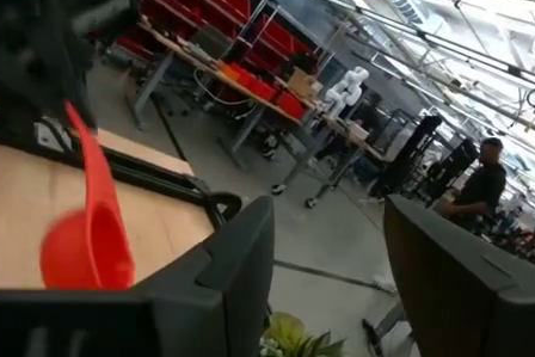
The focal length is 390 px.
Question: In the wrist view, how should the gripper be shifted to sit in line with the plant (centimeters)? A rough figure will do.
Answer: Left by 2 centimetres, down by 32 centimetres.

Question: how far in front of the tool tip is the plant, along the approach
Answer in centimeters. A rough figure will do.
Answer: 25 centimetres.

